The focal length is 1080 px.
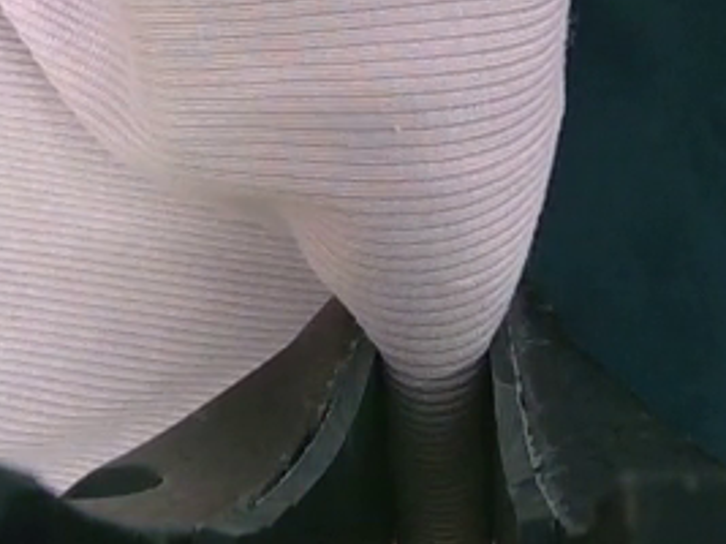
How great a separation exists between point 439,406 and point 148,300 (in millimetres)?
61

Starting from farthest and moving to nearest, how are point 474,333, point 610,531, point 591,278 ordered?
point 591,278 → point 474,333 → point 610,531

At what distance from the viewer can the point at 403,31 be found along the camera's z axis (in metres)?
0.108

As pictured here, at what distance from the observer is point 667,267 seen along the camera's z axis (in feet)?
0.755

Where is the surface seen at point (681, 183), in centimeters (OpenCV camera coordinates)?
(6.9, -1.9, 22.8)

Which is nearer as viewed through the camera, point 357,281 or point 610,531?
point 610,531

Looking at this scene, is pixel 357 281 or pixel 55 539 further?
pixel 357 281

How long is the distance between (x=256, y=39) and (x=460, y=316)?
3.6 centimetres

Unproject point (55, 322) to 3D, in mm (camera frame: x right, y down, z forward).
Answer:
(-44, 7, 162)

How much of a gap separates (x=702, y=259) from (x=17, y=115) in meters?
0.144

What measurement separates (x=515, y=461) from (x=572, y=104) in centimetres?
15.6

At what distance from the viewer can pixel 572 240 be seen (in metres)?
0.226

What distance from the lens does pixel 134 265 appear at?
0.161 meters

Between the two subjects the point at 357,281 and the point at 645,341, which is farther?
the point at 645,341

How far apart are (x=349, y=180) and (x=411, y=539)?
0.135 ft

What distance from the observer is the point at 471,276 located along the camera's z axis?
4.46 inches

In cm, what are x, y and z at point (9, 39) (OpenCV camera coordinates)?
(-5.1, -3.4, 16.0)

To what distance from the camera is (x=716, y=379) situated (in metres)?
0.235

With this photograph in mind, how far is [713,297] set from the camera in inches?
9.14

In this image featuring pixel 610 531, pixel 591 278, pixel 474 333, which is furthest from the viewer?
pixel 591 278

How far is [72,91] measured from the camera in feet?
0.491

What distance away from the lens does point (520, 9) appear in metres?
0.109
